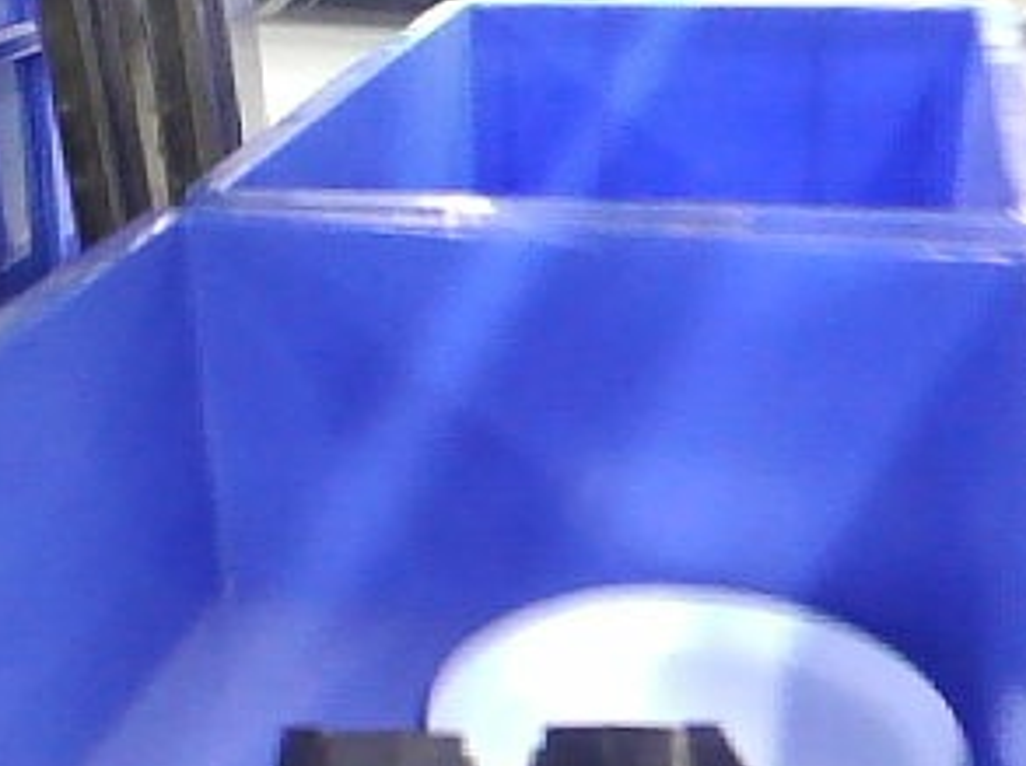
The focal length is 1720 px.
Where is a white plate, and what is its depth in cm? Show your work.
Location: (828, 718)
Endpoints: (434, 691), (968, 761)
Size in pixels = √((968 − 434)² + (761 − 691)²) = 539 px
Actual size ≈ 18.6 cm
Depth = focal length × actual size ÷ size in pixels = 1720 × 18.6 ÷ 539 = 59.4 cm
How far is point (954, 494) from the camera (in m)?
0.641
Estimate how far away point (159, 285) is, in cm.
66.2
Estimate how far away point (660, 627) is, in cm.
64.6
